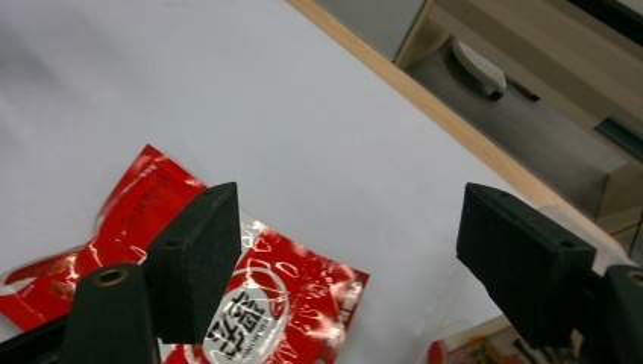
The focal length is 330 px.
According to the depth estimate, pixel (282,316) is 24.9 cm from the camera.
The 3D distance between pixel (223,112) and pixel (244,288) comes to 19.5 cm.
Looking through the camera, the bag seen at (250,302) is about 25.2 cm away.
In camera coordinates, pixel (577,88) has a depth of 116.2 cm.
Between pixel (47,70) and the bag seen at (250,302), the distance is 30.6 cm.
